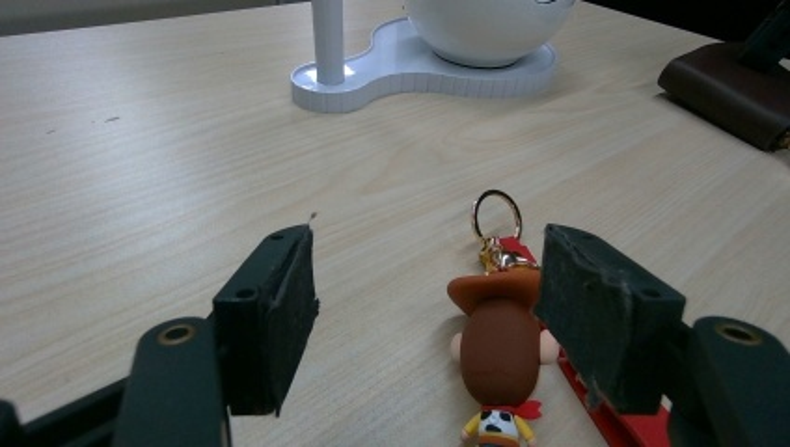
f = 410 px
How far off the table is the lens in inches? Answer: Roughly 5.4 inches.
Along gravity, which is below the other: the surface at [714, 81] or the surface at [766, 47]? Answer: The surface at [714, 81].
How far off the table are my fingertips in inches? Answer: Roughly 2.2 inches.
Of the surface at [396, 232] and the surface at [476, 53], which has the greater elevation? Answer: The surface at [476, 53].
